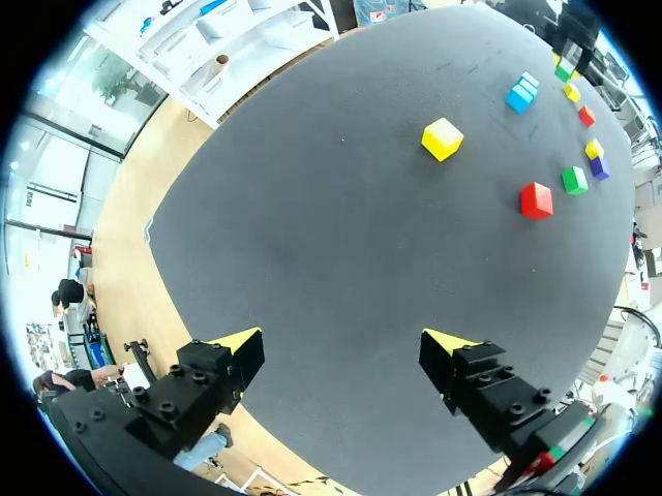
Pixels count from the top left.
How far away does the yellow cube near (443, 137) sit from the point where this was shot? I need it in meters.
Roughly 0.172 meters.
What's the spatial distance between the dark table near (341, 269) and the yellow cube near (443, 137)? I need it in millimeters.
roughly 164 millimeters
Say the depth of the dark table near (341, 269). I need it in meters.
Depth: 0.208 meters.
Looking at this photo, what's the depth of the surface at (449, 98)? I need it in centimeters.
That's 20.4 centimeters.
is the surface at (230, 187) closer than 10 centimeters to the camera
No.
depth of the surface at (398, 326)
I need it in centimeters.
It's 19.3 centimeters away.
